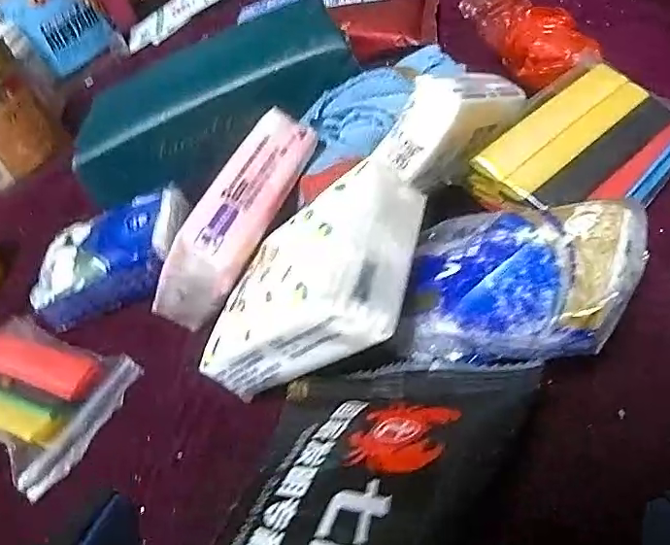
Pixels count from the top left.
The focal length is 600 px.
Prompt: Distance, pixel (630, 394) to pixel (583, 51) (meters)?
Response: 0.154 m

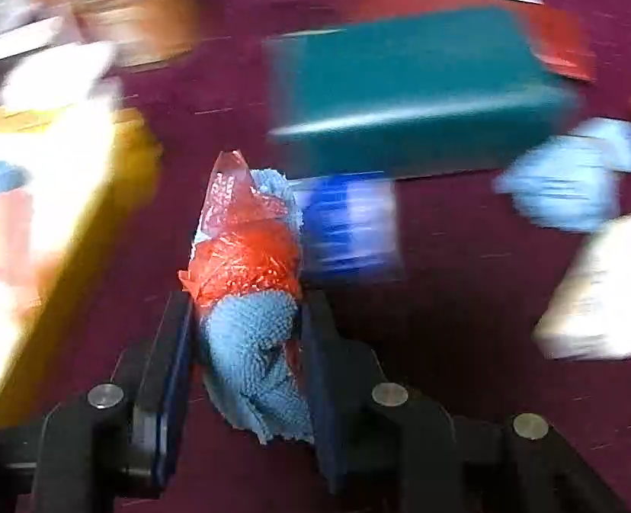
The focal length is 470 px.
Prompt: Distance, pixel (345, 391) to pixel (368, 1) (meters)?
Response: 0.320 m

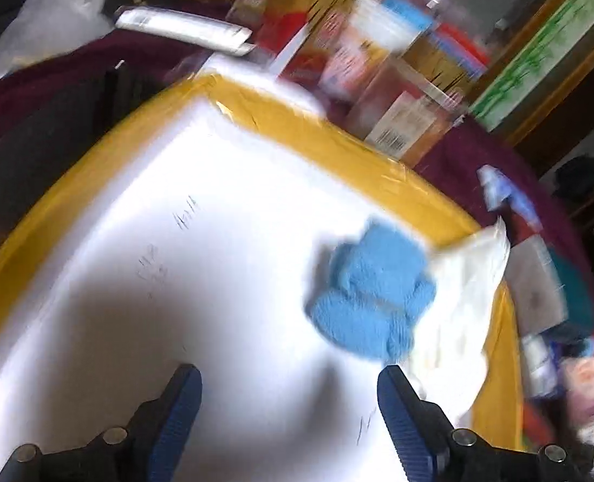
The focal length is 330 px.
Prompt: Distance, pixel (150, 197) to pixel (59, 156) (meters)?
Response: 0.060 m

